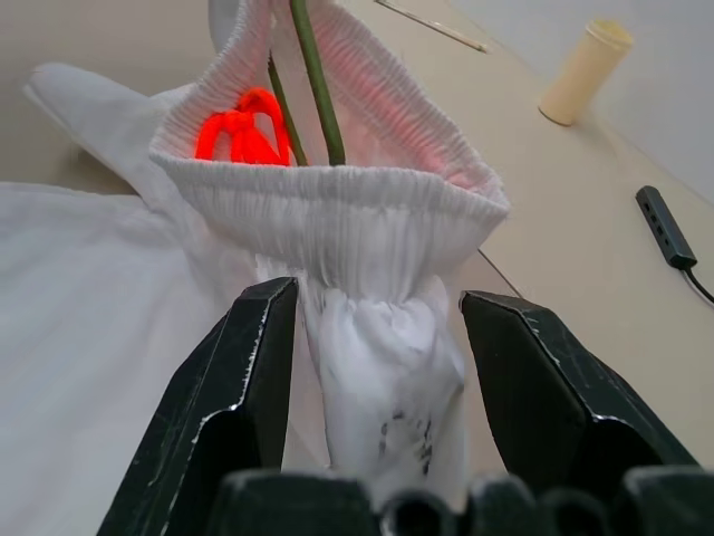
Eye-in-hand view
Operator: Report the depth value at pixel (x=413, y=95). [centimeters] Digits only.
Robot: 14.0
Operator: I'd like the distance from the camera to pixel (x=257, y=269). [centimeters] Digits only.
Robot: 12.1
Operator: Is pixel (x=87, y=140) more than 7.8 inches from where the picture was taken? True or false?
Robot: True
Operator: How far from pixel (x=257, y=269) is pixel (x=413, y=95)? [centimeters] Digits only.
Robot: 7.4
